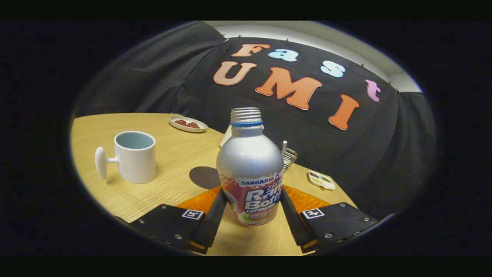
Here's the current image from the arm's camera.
<question>Is the measured width of the silver aluminium bottle above 1 inch?</question>
<answer>Yes</answer>
<question>Is the dark round coaster located at (203, 177) to the left or right of the small dish located at (322, 180) in the image?</question>
<answer>left</answer>
<question>Express, in the camera's frame, the shift needed to bring the dark round coaster located at (203, 177) to the location of the silver aluminium bottle located at (250, 161): left/right, up/down, forward/back. Answer in inches. Use signs: + is right and up and forward.</question>
<answer>[4.3, 3.0, -7.2]</answer>
<question>With respect to the small dish located at (322, 180), where is the dark round coaster located at (203, 177) in depth from the camera: farther or closer?</question>
<answer>closer</answer>
